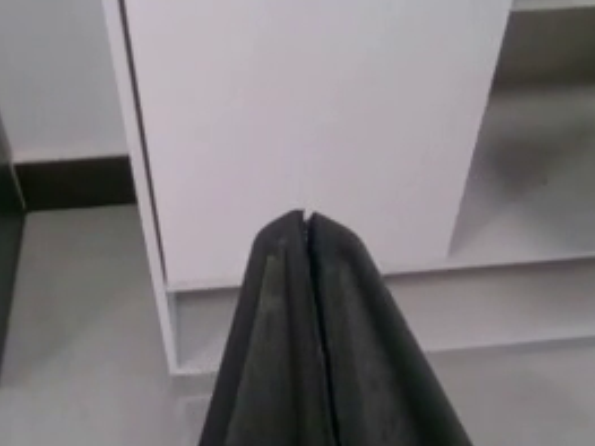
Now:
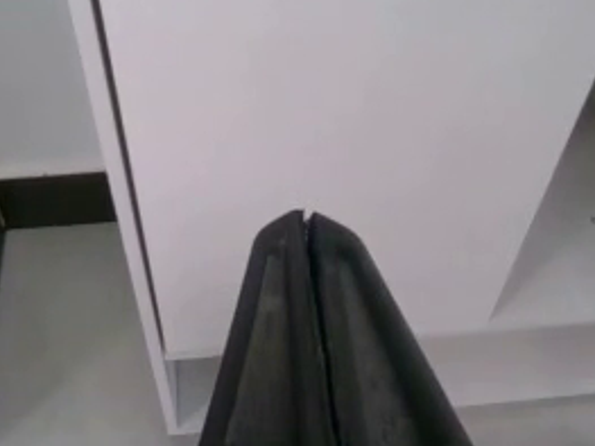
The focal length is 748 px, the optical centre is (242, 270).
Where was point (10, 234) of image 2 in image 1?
[30, 215]
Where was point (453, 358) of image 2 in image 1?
[419, 302]
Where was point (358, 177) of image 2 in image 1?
[324, 113]
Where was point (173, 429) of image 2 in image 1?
[174, 368]
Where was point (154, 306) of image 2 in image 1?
[159, 238]
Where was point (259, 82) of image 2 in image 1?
[240, 25]
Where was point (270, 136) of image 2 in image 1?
[251, 74]
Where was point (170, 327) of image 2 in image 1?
[172, 258]
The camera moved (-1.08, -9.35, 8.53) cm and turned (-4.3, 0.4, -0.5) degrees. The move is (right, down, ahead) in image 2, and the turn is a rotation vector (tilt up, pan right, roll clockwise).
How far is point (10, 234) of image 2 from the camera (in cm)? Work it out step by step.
In image 1: (30, 215)
Lens distortion: small
Corrected for the turn = (30, 215) rotated by (4.3, -0.4, 0.5) degrees = (23, 156)
Shift in y = 156 - 234 = -78 px
Pixels from centre = 156 - 270 = -114 px
Depth = (focal length * move down - pixels from centre * move ahead) / shift = (748 * (-9.35) - (-114) * 8.53) / (-78) = (-6993.8 - (-972.42)) / (-78) = -6021.38 / (-78) = 77.2 cm
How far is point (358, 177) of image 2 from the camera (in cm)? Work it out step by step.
In image 1: (324, 113)
Lens distortion: small
Corrected for the turn = (324, 113) rotated by (4.3, -0.4, 0.5) degrees = (322, 54)
Shift in y = 54 - 177 = -123 px
Pixels from centre = 54 - 270 = -216 px
Depth = (focal length * move down - pixels from centre * move ahead) / shift = (748 * (-9.35) - (-216) * 8.53) / (-123) = (-6993.8 - (-1842.48)) / (-123) = -5151.32 / (-123) = 41.9 cm
